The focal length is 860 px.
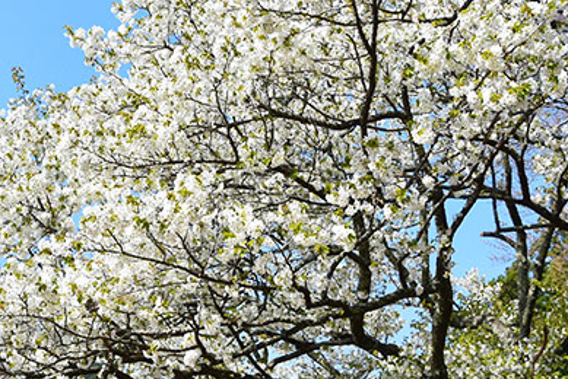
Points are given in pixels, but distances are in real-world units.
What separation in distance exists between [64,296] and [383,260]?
3213 millimetres

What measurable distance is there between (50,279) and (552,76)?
10.2 ft

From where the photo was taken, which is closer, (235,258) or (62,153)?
(235,258)

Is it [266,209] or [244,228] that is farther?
[266,209]

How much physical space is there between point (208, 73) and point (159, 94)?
368mm

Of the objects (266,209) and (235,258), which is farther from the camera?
(266,209)

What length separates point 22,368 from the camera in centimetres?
534

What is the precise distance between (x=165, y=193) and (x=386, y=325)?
392cm

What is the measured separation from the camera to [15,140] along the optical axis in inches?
312

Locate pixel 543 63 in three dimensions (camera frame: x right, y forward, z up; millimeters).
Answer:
(1433, 5084, 701)

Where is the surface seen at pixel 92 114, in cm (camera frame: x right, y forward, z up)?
(-163, 719, 64)

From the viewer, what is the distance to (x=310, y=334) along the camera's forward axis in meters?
7.37

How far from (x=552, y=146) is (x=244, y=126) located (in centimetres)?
220

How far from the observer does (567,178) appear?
7.42 m

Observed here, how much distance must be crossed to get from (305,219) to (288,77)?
4.23ft

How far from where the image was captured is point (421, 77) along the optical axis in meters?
5.66

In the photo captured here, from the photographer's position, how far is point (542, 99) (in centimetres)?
530

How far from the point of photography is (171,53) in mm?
7409

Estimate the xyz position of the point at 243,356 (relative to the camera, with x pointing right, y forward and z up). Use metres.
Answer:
(-0.28, 5.80, -1.14)

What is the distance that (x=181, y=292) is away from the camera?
16.9 ft

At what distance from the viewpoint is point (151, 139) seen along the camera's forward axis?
19.4ft
